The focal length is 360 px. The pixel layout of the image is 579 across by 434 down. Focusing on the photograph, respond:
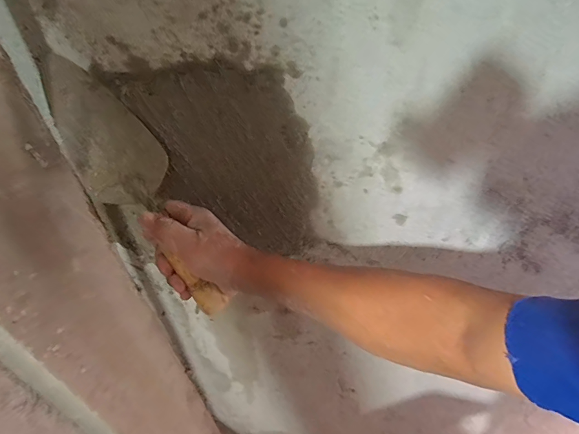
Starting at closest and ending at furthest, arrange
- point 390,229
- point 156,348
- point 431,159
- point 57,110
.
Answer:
point 57,110, point 431,159, point 390,229, point 156,348

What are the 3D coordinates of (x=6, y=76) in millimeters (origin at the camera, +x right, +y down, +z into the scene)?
(-294, -146, 373)

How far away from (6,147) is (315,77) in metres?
0.326

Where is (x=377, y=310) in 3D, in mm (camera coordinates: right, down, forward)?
(83, 89, 342)

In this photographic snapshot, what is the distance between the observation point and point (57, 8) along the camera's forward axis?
340 mm

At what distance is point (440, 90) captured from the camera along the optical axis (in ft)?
1.231

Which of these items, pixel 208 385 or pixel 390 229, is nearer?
pixel 390 229

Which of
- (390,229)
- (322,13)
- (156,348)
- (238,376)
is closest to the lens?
(322,13)

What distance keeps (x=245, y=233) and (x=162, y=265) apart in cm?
15.2

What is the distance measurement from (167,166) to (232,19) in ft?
0.603

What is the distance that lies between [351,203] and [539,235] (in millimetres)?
272

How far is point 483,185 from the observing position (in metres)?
0.454

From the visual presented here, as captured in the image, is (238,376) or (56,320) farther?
(238,376)

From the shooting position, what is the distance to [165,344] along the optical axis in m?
0.736

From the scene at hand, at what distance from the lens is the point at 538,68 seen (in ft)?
1.175

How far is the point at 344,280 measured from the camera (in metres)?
0.358

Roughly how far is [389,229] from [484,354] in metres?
0.233

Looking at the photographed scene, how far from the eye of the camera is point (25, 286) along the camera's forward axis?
0.394 meters

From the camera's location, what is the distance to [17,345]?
1.262ft

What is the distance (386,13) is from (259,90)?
0.465 feet

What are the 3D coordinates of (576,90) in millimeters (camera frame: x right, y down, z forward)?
(297, -131, 371)

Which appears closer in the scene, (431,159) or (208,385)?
(431,159)

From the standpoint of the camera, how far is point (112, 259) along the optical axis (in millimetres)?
550
